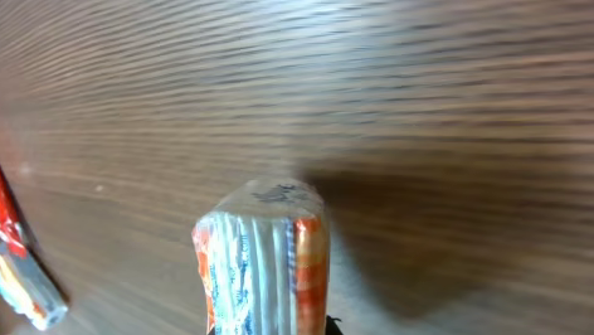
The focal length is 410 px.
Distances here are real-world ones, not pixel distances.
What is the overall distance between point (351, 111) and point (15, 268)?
0.374 metres

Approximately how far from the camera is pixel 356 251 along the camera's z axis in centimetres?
11.9

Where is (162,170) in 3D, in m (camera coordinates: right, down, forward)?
(-0.055, 0.001, 0.165)

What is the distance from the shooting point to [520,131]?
81 mm

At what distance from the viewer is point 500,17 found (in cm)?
7.5

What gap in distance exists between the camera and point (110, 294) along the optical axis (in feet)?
0.898

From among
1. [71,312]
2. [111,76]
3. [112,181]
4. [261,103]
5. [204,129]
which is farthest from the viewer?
[71,312]

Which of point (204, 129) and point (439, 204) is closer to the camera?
point (439, 204)

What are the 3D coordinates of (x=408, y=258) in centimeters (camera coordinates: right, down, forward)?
(2.9, 2.4, 10.9)

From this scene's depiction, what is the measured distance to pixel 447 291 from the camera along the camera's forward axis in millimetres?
106

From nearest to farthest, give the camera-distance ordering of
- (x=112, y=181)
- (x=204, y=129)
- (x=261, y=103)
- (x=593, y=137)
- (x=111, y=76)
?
(x=593, y=137), (x=261, y=103), (x=204, y=129), (x=111, y=76), (x=112, y=181)

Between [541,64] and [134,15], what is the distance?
120mm

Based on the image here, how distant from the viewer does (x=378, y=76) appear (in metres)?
0.094

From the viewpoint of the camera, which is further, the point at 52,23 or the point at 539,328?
the point at 52,23

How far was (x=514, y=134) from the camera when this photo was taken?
0.082 meters

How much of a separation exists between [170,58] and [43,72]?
0.104 metres

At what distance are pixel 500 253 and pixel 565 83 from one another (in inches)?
1.55

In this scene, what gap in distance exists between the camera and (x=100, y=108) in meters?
0.176

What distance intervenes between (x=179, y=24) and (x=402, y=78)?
0.238 feet

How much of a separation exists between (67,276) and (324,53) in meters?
0.321

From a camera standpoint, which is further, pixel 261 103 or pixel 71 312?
pixel 71 312

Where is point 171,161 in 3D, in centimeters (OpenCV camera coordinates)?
(-4.9, -0.2, 15.8)

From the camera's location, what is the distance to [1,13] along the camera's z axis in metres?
0.196
